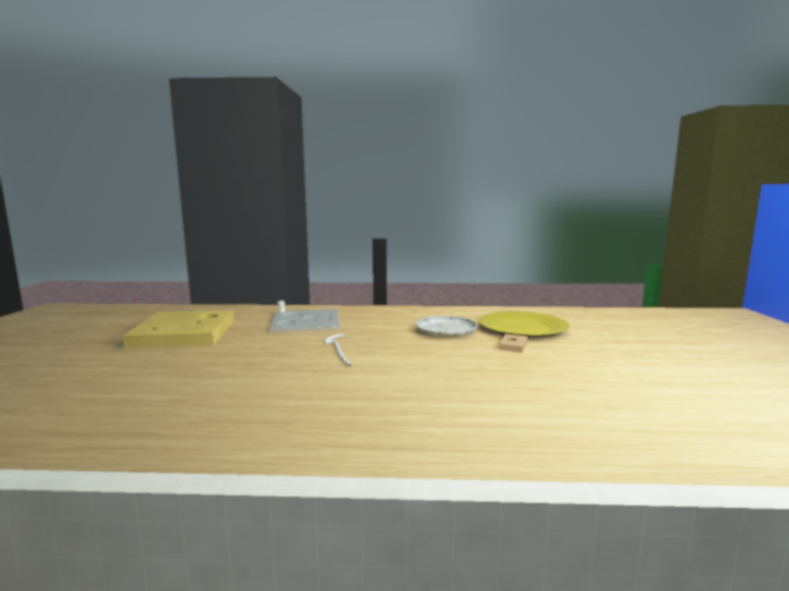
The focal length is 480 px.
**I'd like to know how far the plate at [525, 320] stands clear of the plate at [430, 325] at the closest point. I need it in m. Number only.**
0.01

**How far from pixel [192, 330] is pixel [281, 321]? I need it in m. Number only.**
0.20

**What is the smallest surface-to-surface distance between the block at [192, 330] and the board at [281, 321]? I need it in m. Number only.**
0.10

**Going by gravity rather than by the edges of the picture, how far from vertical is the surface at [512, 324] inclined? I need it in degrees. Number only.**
87

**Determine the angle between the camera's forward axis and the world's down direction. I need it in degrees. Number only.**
78

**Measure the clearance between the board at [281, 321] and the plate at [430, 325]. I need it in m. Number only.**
0.17

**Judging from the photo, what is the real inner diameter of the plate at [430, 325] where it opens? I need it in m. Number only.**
0.13

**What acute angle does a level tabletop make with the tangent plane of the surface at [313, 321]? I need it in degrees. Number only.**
1

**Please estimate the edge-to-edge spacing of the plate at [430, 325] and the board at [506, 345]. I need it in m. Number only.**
0.07

